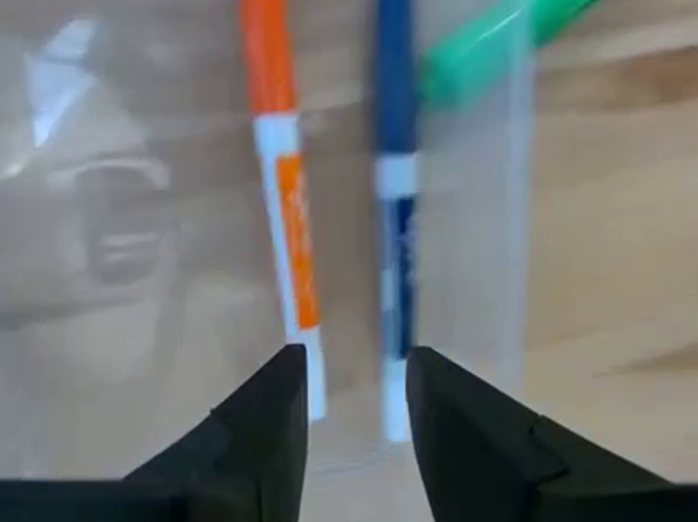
Which way does the green marker @ column 465, row 61 travel if it's shoved inward, toward the photo's middle, left or right?
left

If the green marker @ column 465, row 61 tows the orange marker @ column 282, row 200 behind it, which way is the pair heading in the image, left or right?
right

